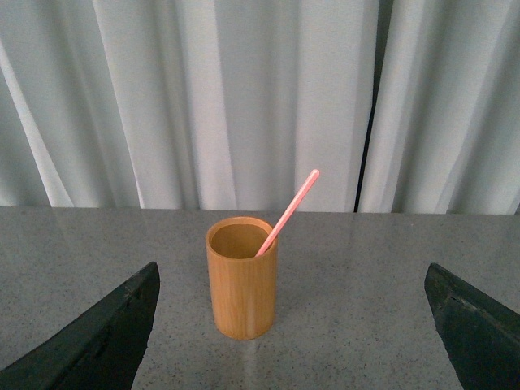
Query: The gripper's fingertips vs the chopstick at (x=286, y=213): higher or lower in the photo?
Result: Lower
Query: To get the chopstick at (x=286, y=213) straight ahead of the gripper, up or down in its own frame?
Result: Down
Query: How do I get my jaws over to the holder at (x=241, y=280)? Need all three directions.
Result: Left by 0.028 m, then down by 0.173 m, then forward by 0.174 m
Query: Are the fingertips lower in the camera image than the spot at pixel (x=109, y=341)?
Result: No
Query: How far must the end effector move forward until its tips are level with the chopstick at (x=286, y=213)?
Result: Approx. 0.209 m
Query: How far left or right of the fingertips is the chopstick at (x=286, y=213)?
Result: Right by 0.018 m
